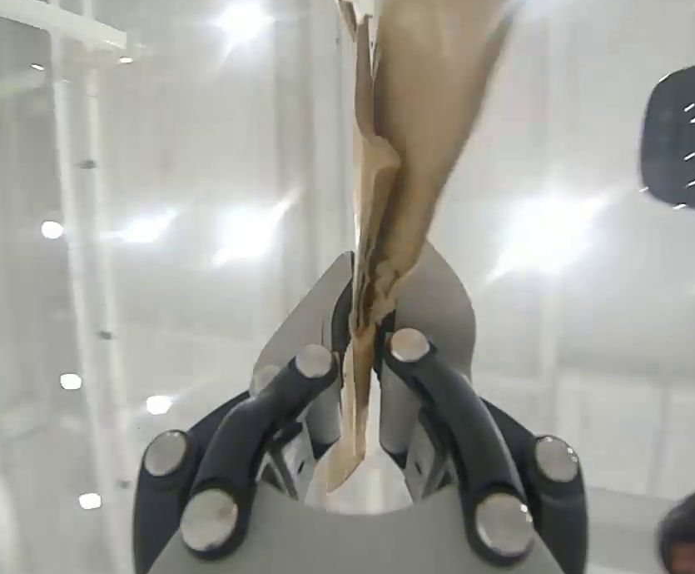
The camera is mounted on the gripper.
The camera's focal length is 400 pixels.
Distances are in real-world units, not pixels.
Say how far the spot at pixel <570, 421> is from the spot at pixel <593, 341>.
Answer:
0.56 metres
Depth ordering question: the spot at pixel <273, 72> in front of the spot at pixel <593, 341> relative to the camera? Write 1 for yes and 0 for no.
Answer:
0
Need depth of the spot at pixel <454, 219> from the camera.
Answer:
2.56 metres
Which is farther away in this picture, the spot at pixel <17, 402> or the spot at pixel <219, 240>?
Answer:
the spot at pixel <17, 402>
